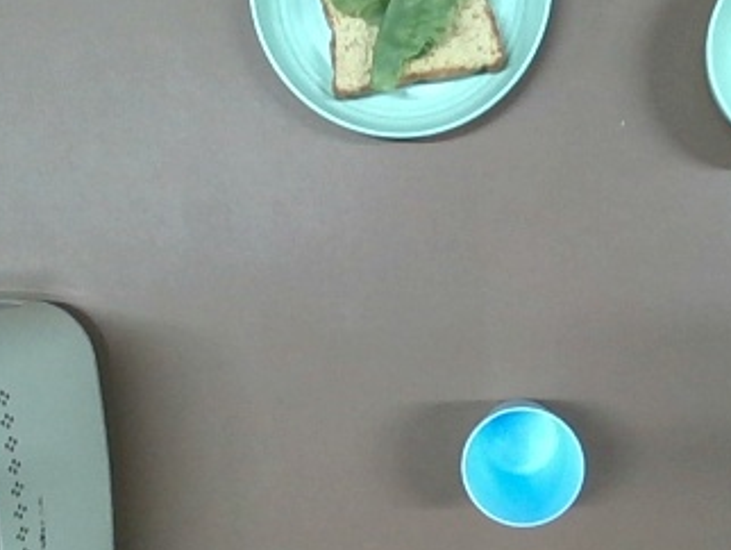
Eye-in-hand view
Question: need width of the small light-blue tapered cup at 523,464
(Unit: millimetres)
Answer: 83 mm

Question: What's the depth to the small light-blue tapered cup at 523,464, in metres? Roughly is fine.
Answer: 0.62 m

